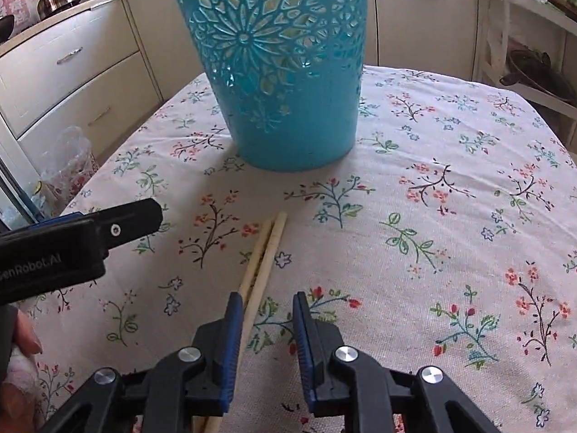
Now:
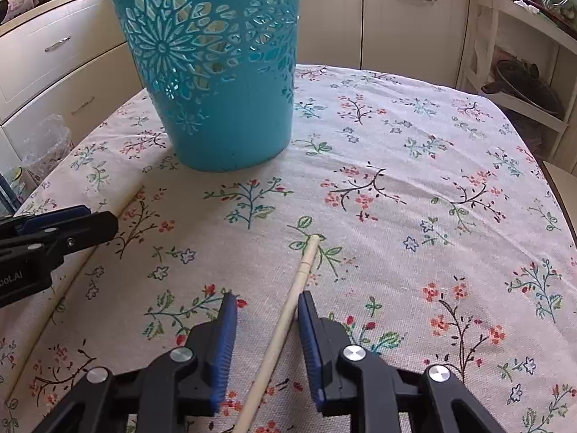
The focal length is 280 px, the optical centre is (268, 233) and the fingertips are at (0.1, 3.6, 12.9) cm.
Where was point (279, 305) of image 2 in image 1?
[390, 302]
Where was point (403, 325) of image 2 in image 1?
[496, 308]
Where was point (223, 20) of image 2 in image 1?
[312, 13]
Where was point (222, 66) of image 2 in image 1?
[308, 61]
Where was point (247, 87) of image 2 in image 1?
[330, 84]
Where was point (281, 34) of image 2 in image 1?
[359, 33]
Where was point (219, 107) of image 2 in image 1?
[301, 104]
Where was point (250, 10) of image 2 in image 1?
[337, 7]
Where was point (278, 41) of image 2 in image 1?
[357, 39]
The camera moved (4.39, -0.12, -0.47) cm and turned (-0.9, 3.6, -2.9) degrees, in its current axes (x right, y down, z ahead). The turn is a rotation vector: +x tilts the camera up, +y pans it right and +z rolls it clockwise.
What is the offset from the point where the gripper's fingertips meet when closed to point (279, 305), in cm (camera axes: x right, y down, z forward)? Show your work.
Match in image 1: (390, 302)
Lens distortion: too large to triangulate
Depth by eye ≈ 13.1 cm
Right of the camera = (x − centre x) × depth ÷ focal length = (279 − 268) × 13.1 ÷ 280 = 0.5 cm
Down from the camera = (y − centre y) × depth ÷ focal length = (305 − 233) × 13.1 ÷ 280 = 3.4 cm
Offset = (right, down, depth) − fingertips = (0.5, 3.4, 13.1) − (0.1, 3.6, 12.9) = (0.4, -0.2, 0.2) cm
Between the fingers? yes
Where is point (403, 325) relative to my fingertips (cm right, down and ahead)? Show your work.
Match in image 1: (496, 308)
Lens distortion: too large to triangulate
Depth by eye ≈ 11.6 cm
Right of the camera ≈ 6.4 cm
Down from the camera ≈ 4.3 cm
Offset = (right, down, depth) − fingertips = (6.4, 4.3, 11.6) − (0.1, 3.6, 12.9) = (6.3, 0.7, -1.3) cm
Between the fingers? no
